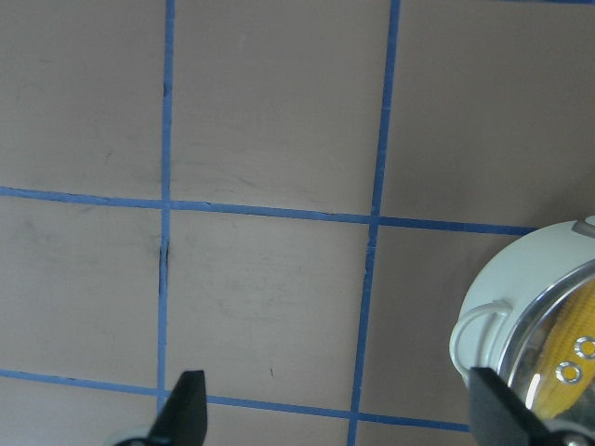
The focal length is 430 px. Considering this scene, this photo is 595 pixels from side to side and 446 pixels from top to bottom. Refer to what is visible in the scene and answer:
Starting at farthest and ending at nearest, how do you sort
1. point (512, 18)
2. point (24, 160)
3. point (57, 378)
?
point (57, 378), point (24, 160), point (512, 18)

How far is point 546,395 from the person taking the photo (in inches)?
16.42

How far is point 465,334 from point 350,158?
0.213 metres

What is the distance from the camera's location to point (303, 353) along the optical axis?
1.673 feet

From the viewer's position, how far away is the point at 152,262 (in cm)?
51.1

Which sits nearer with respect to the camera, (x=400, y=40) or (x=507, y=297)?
(x=507, y=297)

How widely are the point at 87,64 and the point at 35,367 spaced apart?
0.383 meters

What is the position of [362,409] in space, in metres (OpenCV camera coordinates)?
(0.072, 0.223, 0.513)

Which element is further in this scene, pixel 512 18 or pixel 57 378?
pixel 57 378

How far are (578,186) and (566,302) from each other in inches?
5.13

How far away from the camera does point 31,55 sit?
0.489 m

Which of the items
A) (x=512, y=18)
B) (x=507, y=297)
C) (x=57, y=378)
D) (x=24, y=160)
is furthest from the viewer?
(x=57, y=378)

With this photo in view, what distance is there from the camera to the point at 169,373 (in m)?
0.531

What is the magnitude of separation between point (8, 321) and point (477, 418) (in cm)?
59.2

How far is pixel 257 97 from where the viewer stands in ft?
1.544

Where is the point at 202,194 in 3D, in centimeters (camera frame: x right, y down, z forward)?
(-11.4, -3.2, 49.3)

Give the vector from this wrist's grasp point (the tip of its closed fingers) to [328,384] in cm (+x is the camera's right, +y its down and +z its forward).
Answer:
(2.0, 13.5, 35.2)

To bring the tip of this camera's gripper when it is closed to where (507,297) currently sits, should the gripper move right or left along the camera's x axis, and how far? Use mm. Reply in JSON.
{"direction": "right", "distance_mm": 166}

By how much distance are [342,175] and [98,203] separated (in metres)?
0.288

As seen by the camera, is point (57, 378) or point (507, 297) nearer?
point (507, 297)

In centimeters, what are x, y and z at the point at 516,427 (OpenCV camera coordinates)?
(5.6, 5.4, 11.2)

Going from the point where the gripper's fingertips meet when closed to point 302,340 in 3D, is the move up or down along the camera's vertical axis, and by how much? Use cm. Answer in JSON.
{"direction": "down", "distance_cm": 8.1}

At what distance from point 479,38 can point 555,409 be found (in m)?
0.380

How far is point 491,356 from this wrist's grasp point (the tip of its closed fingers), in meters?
0.253

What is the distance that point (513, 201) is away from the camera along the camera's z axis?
0.461 meters

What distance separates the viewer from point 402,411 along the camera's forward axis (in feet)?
1.668

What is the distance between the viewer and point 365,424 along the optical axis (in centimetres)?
51.5
